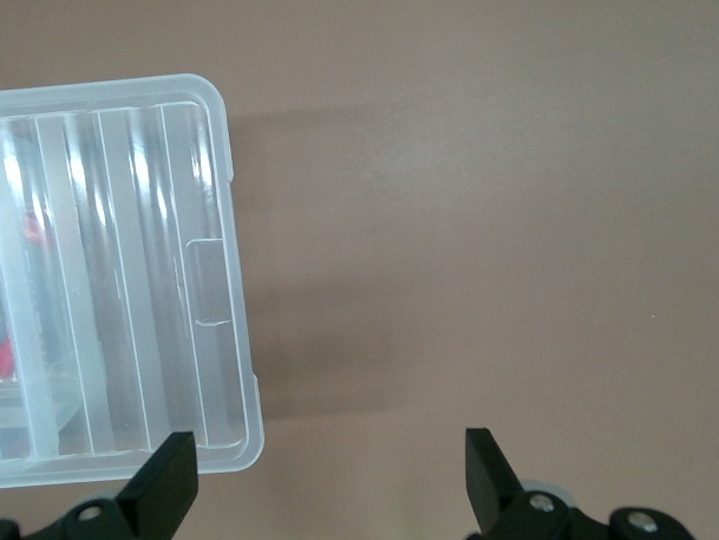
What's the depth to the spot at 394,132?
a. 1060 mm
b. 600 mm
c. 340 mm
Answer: b.
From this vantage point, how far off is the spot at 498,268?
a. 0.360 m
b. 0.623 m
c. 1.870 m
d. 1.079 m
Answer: b.
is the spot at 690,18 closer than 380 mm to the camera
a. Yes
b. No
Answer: b.
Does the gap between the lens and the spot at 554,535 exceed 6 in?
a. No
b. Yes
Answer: a.
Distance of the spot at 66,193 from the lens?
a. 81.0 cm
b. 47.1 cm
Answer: b.
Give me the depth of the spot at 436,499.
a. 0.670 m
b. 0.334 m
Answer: a.
